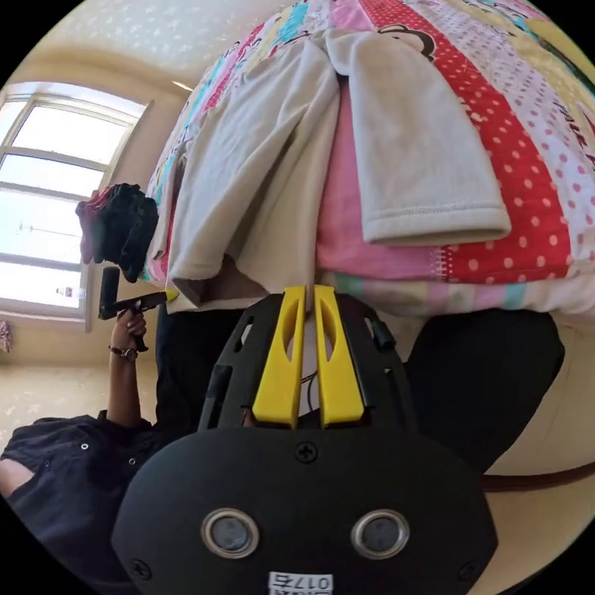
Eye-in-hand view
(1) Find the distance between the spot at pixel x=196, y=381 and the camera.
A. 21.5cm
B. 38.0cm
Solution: B. 38.0cm
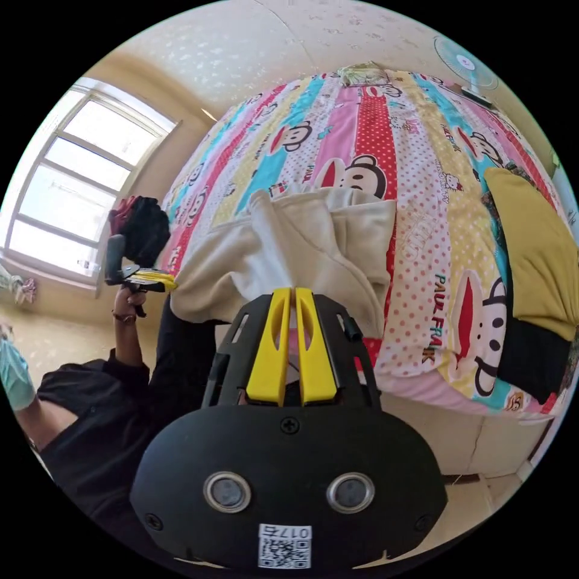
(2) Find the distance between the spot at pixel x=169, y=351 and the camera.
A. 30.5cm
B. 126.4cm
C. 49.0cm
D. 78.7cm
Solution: C. 49.0cm
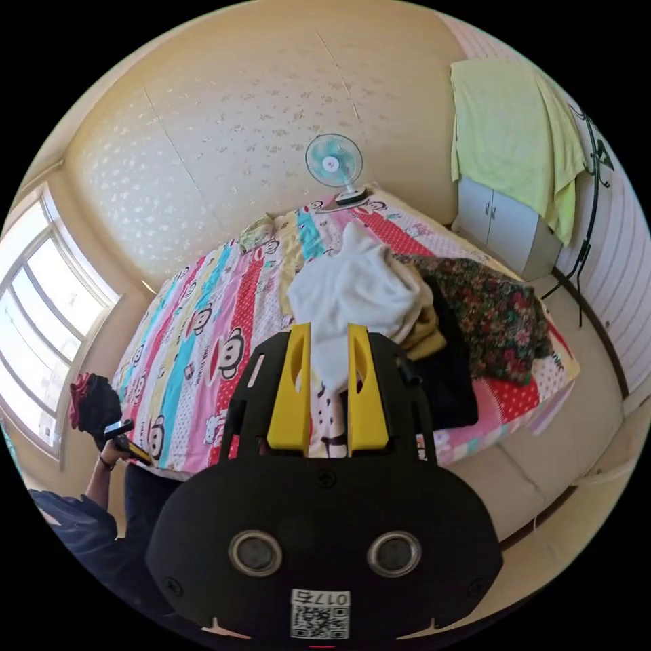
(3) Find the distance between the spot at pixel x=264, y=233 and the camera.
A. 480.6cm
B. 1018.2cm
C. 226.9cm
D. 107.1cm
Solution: D. 107.1cm
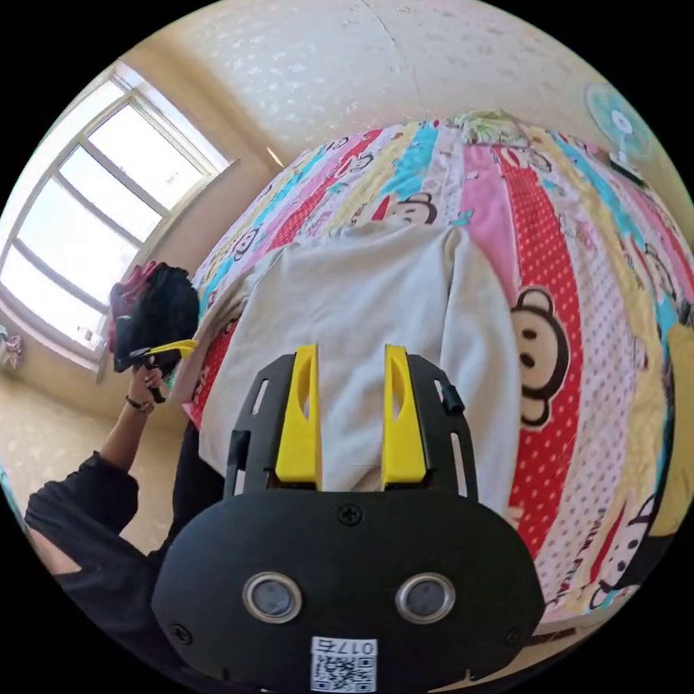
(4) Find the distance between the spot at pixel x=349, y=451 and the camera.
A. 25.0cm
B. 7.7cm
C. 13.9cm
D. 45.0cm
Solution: A. 25.0cm
